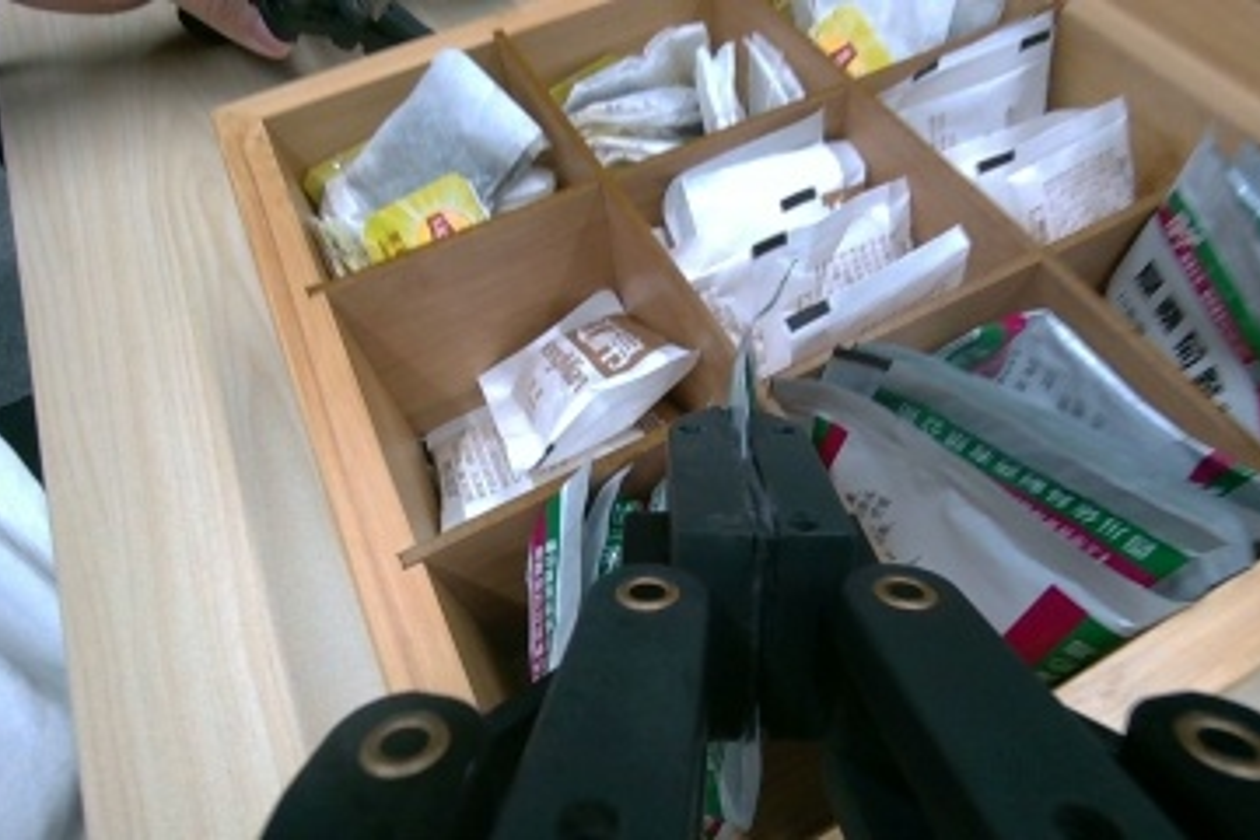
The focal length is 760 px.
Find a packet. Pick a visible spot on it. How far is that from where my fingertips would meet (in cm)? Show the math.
Where the fingertips would meet: pixel (723, 463), depth: about 11.2 cm
Packet: pixel (579, 383), depth: about 16.9 cm
Ahead = object depth - fingertip depth = 16.9 - 11.2 = 5.7 cm
Right of the fingertips: about -2.8 cm
Down from the fingertips: about -1.5 cm
Straight-line distance = sqrt(ahead^2 + right^2 + down^2) = sqrt(5.7^2 + (-2.8)^2 + (-1.5)^2) = 6.5 cm
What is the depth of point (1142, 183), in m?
0.20
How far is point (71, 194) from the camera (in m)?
0.30
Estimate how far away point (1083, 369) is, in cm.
14.5
